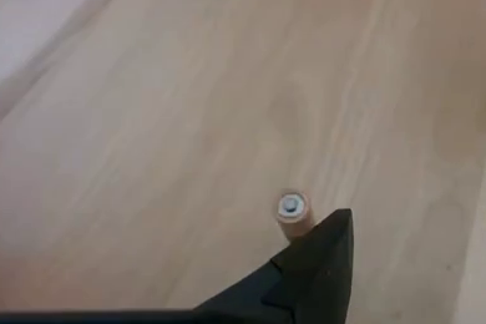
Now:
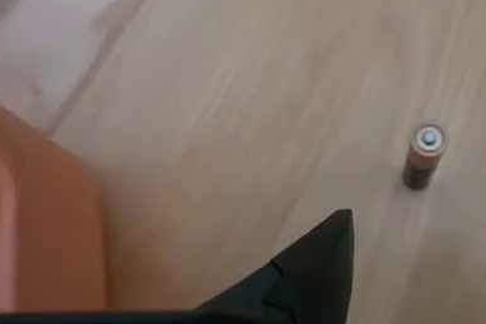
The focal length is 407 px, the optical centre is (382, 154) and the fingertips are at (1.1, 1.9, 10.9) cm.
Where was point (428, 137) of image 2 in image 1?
[289, 205]
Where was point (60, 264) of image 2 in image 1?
out of view
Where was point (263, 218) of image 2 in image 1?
[146, 295]
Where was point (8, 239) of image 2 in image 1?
out of view
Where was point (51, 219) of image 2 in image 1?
out of view
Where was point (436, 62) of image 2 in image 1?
[328, 128]
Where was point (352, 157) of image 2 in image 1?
[242, 225]
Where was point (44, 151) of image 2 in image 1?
out of view
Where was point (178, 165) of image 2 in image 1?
[57, 245]
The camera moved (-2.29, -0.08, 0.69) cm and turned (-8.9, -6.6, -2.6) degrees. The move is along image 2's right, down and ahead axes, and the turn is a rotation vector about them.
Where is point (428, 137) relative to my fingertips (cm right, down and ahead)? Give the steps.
Same point in image 1: (289, 205)
Lens distortion: small
Corrected for the turn = (289, 205) rotated by (8.9, 6.6, 2.6) degrees = (337, 138)
Parallax in x = 337 - 428 = -91 px
Pixels from centre = 337 - 382 = -45 px
Depth = (focal length * move right - pixels from centre * move ahead) / parallax = (407 * (-2.29) - (-45) * 0.69) / (-91) = (-932.03 - (-31.05)) / (-91) = -900.98 / (-91) = 9.9 cm
Right of the camera = (x - centre x) * depth / focal length = (428 - 382) * 9.9 / 407 = 1.1 cm
Down from the camera = (y - centre y) * depth / focal length = (137 - 154) * 9.9 / 407 = -0.4 cm
Offset = (right, down, depth) - fingertips = (1.1, -0.4, 9.9) - (1.1, 1.9, 10.9) = (0.0, -2.3, -1.0) cm
Would the fingertips close on that exact spot? no
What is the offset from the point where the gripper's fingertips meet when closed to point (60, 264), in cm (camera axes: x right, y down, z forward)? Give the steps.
Same point in image 1: out of view, so can't triangulate
Estimated depth: about 10.9 cm
Right of the camera: about -8.8 cm
Down from the camera: about 3.0 cm
Offset = (right, down, depth) - fingertips = (-8.8, 3.0, 10.9) - (1.1, 1.9, 10.9) = (-9.9, 1.1, 0.0) cm
Would the fingertips close on that exact spot? no
